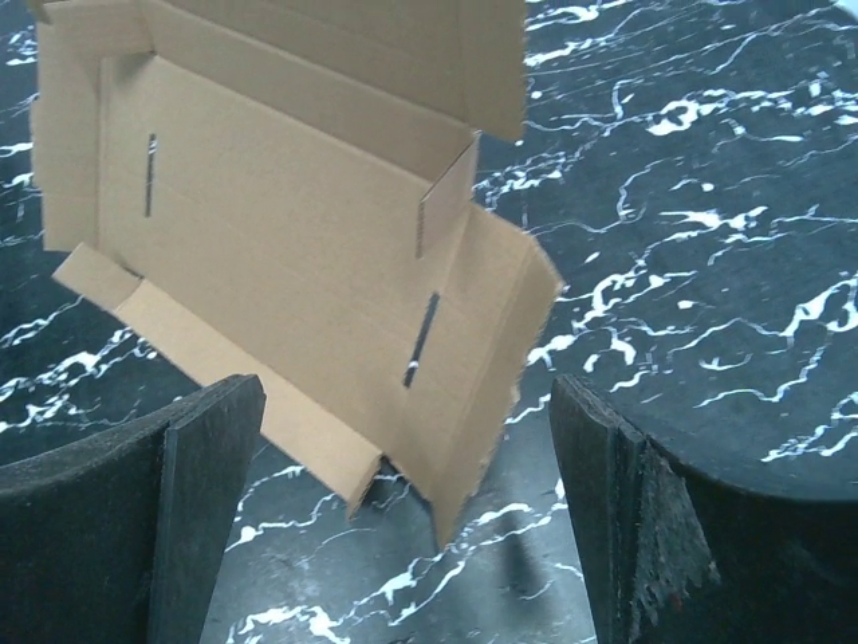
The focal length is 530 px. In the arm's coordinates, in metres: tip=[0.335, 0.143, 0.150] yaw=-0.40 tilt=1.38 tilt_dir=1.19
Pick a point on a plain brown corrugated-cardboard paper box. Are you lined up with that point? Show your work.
Plain brown corrugated-cardboard paper box: at (255, 167)
Spot straight below the gripper: (421, 473)
Error right in the image ≈ -0.077 m
Error up in the image ≈ 0.134 m
Image right, in the arm's axes = (cos(yaw), sin(yaw)) = (cos(-0.40), sin(-0.40)) = (0.921, -0.389)
Image up, in the arm's axes = (-sin(yaw), cos(yaw)) = (0.389, 0.921)
Move = error right × image right + error up × image up = -0.077 × (0.921, -0.389) + 0.134 × (0.389, 0.921) = (-0.019, 0.153) m
New position = tip + move = (0.335, 0.143) + (-0.019, 0.153) = (0.316, 0.296) m
Length of the move = √((-0.019)² + 0.153²) = 0.154 m
Lined up (within 0.02 m)? 0.154 ≥ 0.02, so no
